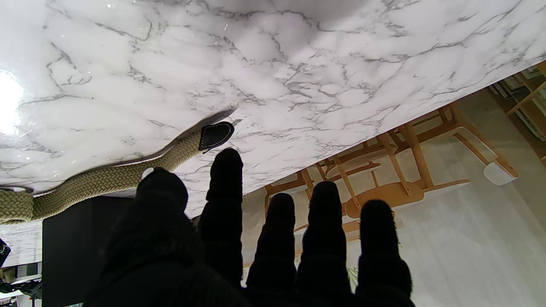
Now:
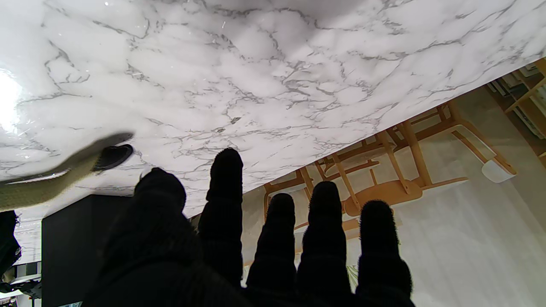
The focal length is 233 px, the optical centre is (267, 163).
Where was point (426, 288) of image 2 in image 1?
[427, 290]
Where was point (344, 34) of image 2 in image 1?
[346, 36]
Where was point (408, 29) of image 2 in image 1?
[410, 31]
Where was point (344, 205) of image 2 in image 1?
[345, 207]
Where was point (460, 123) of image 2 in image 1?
[462, 125]
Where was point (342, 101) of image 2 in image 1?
[344, 103]
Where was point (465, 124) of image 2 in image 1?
[466, 126]
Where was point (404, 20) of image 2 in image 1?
[406, 22]
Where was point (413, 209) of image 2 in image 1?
[414, 211]
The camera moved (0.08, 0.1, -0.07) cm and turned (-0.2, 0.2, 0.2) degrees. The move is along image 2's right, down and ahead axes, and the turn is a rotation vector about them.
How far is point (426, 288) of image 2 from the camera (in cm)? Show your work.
In image 1: (427, 290)
Lens distortion: small
Without the rotation = (427, 290) rotated by (0.2, -0.2, -0.2) degrees = (426, 288)
Disparity in x = 426 − 426 = 0 px, too small to triangulate
Depth by eye ≈ 48.1 cm
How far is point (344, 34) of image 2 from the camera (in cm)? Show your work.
In image 1: (346, 36)
Lens distortion: small
Without the rotation = (346, 36) rotated by (0.2, -0.2, -0.2) degrees = (345, 35)
Disparity in x = 345 − 344 = 1 px, too small to triangulate
Depth by eye ≈ 18.3 cm
